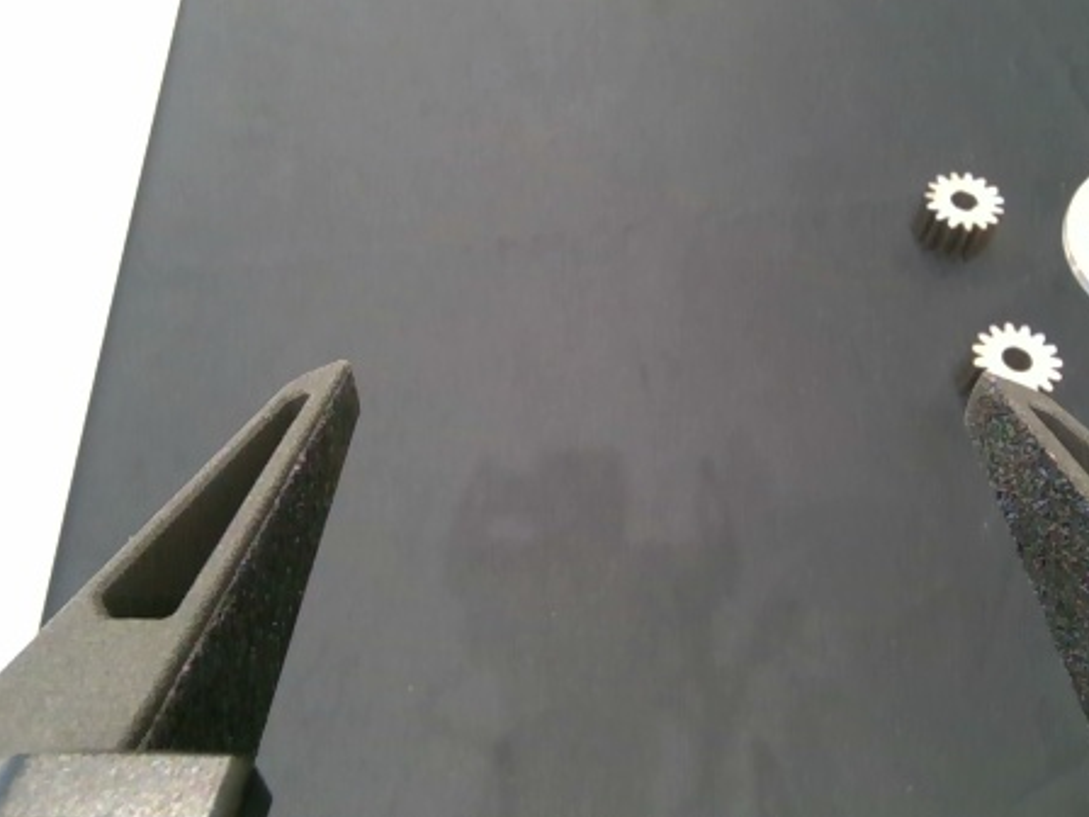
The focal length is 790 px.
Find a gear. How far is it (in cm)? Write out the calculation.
Location: (963, 200)
Opposite edges: (945, 251), (972, 178)
Size in the image = √((972 − 945)² + (251 − 178)²) = 78 px
Actual size ≈ 4.2 cm
Distance = focal length × actual size ÷ size in the image = 790 × 4.2 ÷ 78 = 42.5 cm
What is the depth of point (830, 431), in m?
0.390
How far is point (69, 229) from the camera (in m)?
0.459
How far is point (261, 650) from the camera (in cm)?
8.8
